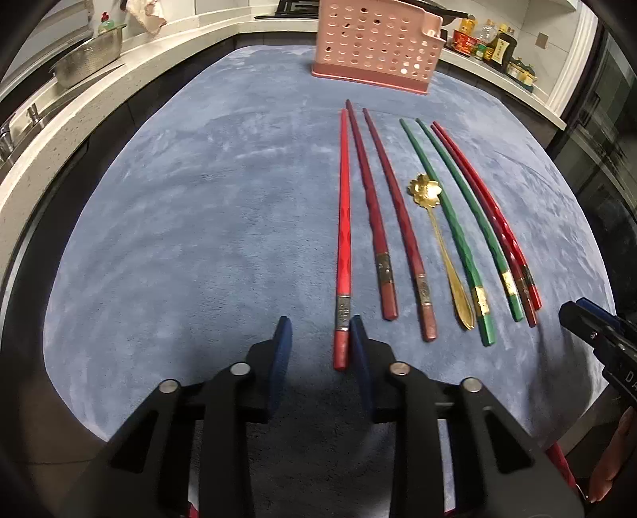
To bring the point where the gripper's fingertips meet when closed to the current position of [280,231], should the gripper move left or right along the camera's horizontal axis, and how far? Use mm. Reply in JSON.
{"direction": "left", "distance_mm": 23}

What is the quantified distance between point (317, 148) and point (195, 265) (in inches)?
5.28

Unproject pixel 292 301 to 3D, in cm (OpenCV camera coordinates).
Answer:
(-1.4, 2.3, 12.8)

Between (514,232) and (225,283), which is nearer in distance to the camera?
(225,283)

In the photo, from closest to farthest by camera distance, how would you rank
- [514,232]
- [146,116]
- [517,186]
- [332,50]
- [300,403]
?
[300,403], [514,232], [517,186], [332,50], [146,116]

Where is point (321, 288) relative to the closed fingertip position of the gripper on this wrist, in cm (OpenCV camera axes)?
(0.1, -1.9, 0.3)

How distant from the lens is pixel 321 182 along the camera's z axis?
17.1 centimetres

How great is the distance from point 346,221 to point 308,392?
0.103 m

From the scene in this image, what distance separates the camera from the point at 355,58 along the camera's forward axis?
252 mm

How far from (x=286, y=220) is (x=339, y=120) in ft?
0.454

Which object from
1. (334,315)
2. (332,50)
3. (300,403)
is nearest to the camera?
(300,403)

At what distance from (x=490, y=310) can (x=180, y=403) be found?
17.7cm

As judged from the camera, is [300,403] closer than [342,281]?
Yes

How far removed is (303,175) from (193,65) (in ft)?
1.500

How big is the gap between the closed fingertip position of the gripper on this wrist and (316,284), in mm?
21

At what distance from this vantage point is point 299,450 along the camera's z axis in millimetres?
92

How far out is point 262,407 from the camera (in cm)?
6.2

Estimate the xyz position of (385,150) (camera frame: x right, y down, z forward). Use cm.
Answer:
(6.0, -9.7, 19.9)

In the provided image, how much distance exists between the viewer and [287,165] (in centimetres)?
17.7

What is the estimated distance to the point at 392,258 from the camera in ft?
0.480

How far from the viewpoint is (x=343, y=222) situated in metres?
0.154

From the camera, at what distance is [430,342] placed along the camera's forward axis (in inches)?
4.82

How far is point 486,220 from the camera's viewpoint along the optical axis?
0.552 ft

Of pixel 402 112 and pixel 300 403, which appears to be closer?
pixel 300 403

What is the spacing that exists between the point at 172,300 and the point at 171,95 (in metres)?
0.435

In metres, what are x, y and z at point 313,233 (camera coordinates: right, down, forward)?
(-0.004, -0.016, 0.149)

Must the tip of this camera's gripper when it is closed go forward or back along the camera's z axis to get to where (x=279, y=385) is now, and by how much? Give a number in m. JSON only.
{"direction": "back", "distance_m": 0.049}
